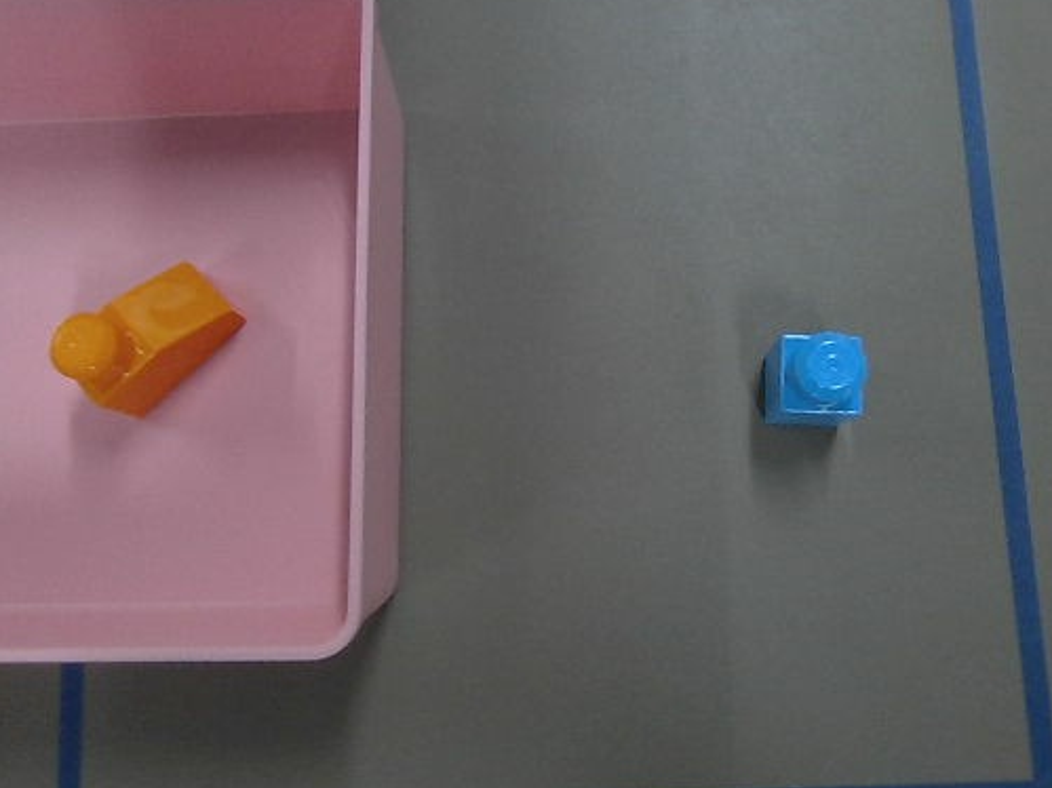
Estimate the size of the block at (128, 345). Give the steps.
Physical span ≈ 6.7 cm
Opposite edges: (83, 388), (204, 276)
Span in the image = sqrt((204 - 83)^2 + (388 - 276)^2) = 165 px
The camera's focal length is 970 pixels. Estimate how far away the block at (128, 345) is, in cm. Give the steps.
Depth = focal length * physical span / span in the image = 970 * 6.7 / 165 = 39.4 cm
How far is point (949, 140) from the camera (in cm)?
42.8
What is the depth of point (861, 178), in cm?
42.8
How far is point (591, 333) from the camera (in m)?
0.42
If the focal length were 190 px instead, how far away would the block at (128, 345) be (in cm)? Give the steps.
Depth = focal length * physical span / span in the image = 190 * 6.7 / 165 = 7.7 cm
